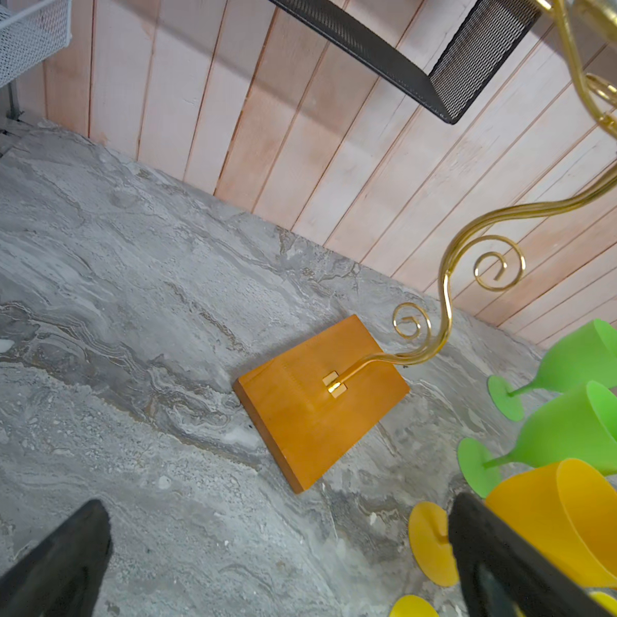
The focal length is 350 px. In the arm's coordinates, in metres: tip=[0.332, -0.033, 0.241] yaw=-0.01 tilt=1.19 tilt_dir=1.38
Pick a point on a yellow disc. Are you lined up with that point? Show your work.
Yellow disc: pixel (427, 521)
Spot straight below the gripper: (152, 575)
Offset right in the picture ≈ 0.276 m
Offset up in the picture ≈ 0.053 m
Picture right, in the arm's axes = (cos(yaw), sin(yaw)) = (cos(-0.01), sin(-0.01)) = (1.000, -0.010)
Picture up, in the arm's axes = (-sin(yaw), cos(yaw)) = (0.010, 1.000)
Move = offset right * picture right + offset up * picture up = 0.276 * (1.000, -0.010) + 0.053 * (0.010, 1.000) = (0.277, 0.050) m
New position = tip + move = (0.332, -0.033) + (0.277, 0.050) = (0.609, 0.017) m
Distance to move = sqrt(0.277^2 + 0.050^2) = 0.281 m
Lined up (within 0.02 m)? 0.281 >= 0.02, so no
